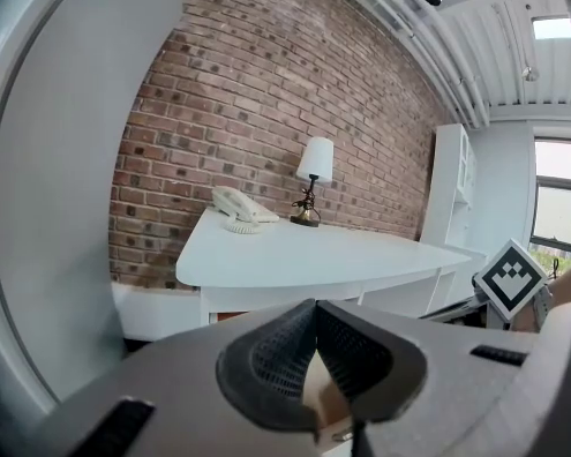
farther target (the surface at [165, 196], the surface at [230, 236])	the surface at [165, 196]
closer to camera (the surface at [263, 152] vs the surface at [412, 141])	the surface at [263, 152]
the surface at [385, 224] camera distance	116.1 centimetres
